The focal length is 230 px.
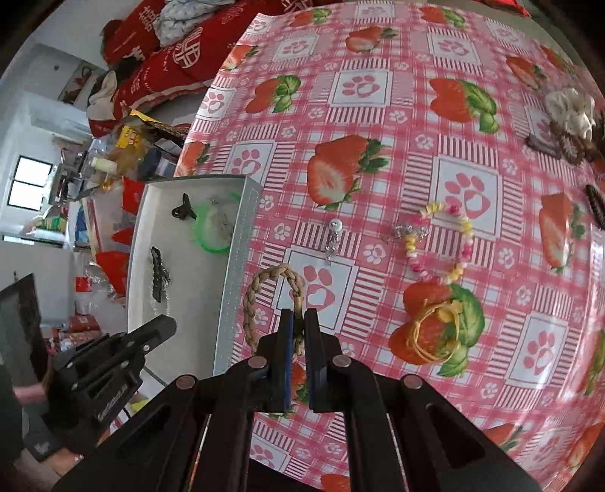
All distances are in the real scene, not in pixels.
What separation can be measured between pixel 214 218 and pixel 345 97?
22.3 centimetres

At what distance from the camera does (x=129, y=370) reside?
11.4cm

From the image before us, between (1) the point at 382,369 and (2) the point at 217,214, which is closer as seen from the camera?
(1) the point at 382,369

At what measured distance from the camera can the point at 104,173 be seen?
661 millimetres

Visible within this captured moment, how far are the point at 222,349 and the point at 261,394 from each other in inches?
7.46

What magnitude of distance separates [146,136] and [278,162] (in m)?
0.564

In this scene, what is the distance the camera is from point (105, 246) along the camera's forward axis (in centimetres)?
60.9

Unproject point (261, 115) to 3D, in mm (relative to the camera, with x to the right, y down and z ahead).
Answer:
(-49, -199, 279)

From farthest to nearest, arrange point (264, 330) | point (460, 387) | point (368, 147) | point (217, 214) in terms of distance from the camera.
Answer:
point (217, 214)
point (264, 330)
point (368, 147)
point (460, 387)

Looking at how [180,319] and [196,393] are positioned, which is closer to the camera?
[196,393]

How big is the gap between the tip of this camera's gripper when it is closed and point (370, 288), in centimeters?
9.8

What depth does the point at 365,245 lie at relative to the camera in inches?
8.14

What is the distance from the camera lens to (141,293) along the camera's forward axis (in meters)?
0.333

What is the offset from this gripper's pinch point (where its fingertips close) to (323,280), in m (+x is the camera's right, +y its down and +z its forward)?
(0.025, -0.016, 0.092)

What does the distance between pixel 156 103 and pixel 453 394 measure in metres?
2.077

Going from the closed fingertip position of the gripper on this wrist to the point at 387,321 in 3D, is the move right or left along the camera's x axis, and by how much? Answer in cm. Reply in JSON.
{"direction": "right", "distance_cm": 8.0}

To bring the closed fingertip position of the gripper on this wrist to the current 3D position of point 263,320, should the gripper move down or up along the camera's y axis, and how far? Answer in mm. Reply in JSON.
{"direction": "down", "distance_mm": 31}

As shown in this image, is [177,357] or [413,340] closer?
[413,340]

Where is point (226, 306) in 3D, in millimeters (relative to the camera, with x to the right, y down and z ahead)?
(-74, 51, 237)

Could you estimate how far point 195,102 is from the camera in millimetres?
1146

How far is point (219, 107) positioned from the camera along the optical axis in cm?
32.4

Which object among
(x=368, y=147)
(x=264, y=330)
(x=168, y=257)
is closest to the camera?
(x=368, y=147)

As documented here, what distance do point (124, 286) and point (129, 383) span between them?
47.0cm

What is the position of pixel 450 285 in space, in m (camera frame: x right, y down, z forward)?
(0.134, 0.024, 0.170)

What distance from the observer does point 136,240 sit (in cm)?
31.2

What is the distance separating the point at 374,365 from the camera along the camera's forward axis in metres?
0.192

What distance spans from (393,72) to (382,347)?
31.5 centimetres
